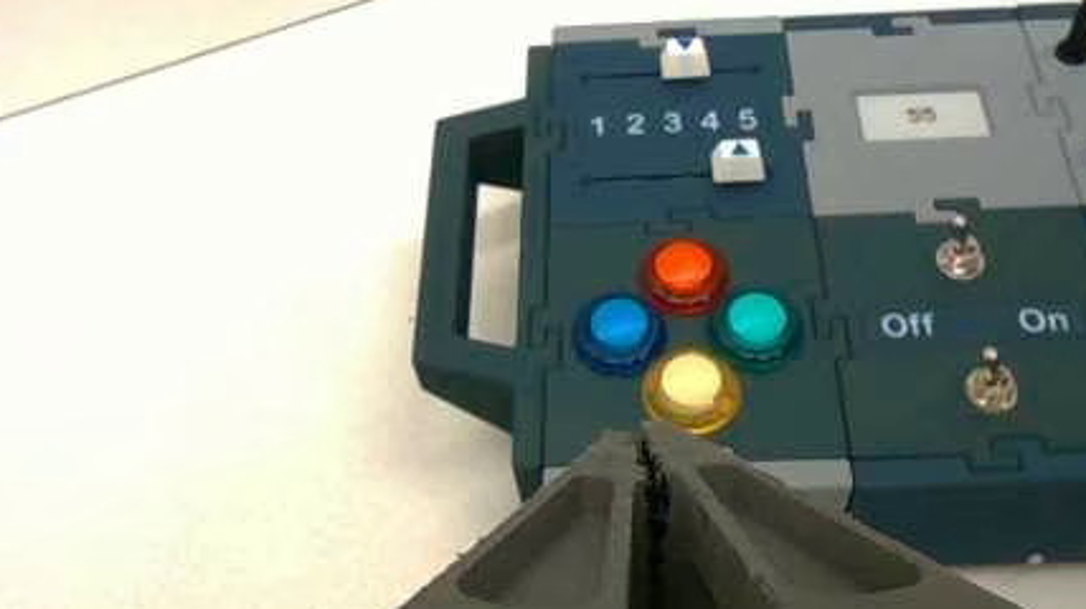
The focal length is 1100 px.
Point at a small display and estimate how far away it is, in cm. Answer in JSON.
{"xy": [917, 115], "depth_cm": 43.8}
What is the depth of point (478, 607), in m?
0.09
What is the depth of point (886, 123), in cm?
43.7
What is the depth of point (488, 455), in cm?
46.1
